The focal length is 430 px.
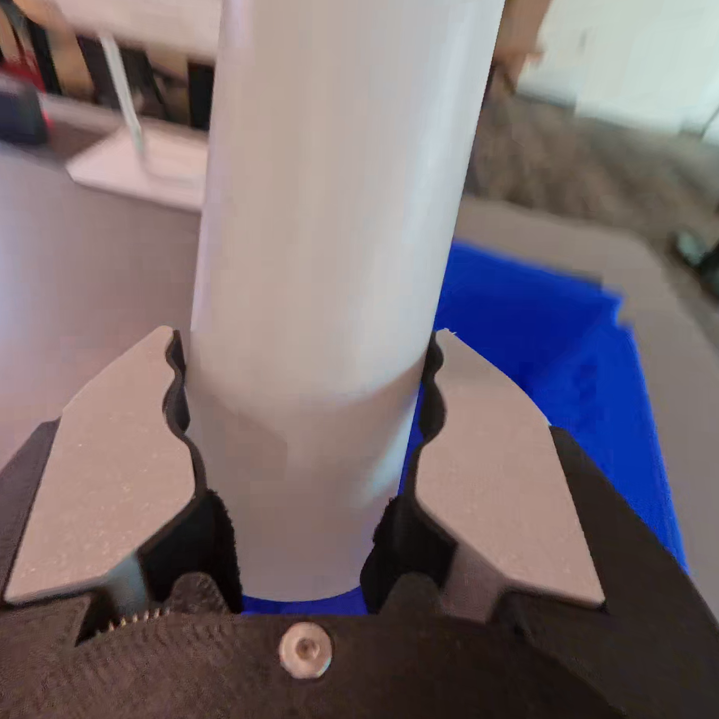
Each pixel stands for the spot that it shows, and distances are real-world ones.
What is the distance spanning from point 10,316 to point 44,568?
358mm

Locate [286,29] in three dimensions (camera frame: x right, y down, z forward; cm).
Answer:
(-1.5, -6.3, 8.0)

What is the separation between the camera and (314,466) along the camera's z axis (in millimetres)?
110

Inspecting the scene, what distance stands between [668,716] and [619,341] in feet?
0.956

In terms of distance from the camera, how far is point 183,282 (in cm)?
39.1

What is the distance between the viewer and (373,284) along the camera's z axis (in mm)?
97

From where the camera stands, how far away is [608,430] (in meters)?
0.275

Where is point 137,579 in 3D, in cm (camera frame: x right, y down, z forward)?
(-3.4, 3.4, 6.1)

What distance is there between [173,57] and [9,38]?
0.974m

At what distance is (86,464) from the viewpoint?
0.237 feet

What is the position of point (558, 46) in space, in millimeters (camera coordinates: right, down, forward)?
(1642, -2656, 3875)

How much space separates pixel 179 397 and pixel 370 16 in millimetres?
88

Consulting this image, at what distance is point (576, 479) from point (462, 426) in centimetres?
2.1

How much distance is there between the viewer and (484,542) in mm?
70

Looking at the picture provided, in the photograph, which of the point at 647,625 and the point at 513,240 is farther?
the point at 513,240

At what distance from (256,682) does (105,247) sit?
454 millimetres

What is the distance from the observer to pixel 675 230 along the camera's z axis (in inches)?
101.07

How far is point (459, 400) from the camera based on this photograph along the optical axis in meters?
0.099

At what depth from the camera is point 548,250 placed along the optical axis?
1.937 ft
